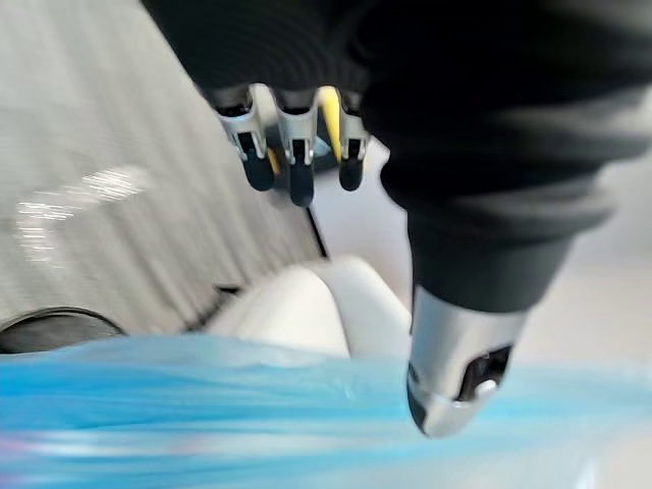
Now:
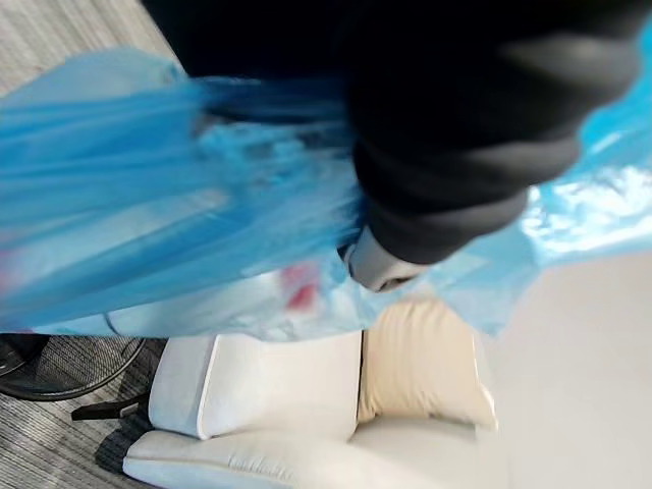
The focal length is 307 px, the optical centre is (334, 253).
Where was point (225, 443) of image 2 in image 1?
out of view
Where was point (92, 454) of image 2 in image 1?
out of view
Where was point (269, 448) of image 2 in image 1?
out of view
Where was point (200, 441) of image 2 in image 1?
out of view
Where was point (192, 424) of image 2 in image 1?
out of view
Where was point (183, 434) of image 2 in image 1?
out of view
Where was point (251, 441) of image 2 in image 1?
out of view
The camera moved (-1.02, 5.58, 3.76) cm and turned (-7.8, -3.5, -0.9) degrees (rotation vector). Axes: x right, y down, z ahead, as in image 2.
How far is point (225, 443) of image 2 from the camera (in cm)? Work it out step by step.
Same point in image 1: out of view, so can't triangulate
Depth by eye ≈ 46.9 cm
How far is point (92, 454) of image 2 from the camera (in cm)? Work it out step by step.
Same point in image 1: out of view, so can't triangulate
Depth by eye ≈ 68.6 cm
